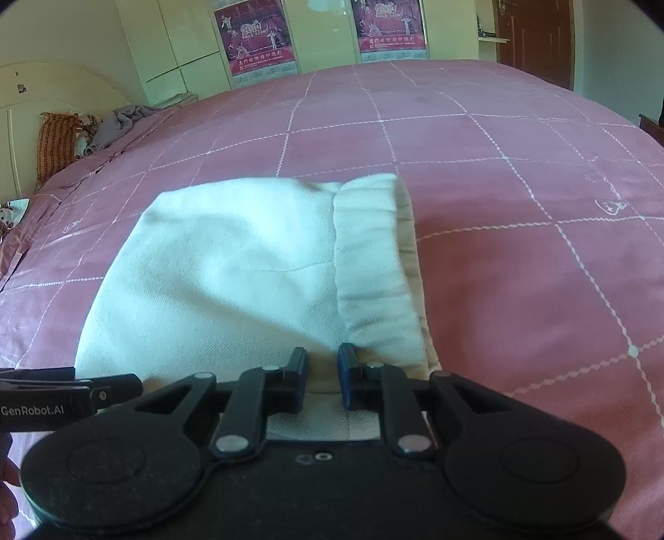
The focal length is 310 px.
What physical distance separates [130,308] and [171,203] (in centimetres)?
13.0

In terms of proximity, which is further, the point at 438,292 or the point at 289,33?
the point at 289,33

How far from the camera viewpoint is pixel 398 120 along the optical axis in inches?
17.58

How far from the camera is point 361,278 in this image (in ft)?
0.504

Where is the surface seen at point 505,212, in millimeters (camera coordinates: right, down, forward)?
(167, -68, 253)

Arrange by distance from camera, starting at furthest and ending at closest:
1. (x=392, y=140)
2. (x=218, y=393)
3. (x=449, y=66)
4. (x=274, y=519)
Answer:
(x=449, y=66), (x=392, y=140), (x=218, y=393), (x=274, y=519)

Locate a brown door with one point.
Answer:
(535, 38)

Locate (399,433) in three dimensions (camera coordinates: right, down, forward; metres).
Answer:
(0.016, 0.033, 0.062)

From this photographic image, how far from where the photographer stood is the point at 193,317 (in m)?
0.193

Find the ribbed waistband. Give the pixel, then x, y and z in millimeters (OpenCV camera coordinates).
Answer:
(369, 257), at (21, -13, 156)

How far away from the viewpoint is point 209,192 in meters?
0.266

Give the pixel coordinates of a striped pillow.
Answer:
[55,146]

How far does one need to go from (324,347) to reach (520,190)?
274 mm

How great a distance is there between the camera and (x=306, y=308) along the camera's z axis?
171 millimetres

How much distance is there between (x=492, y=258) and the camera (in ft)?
0.714

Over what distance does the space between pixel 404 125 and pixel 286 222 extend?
34.4cm

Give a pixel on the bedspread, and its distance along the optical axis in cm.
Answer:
(519, 207), 25.5 cm

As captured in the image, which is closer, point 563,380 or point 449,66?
point 563,380

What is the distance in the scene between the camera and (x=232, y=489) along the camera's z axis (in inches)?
1.73

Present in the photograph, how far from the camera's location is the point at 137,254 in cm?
24.0

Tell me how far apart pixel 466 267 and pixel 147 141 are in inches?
38.21
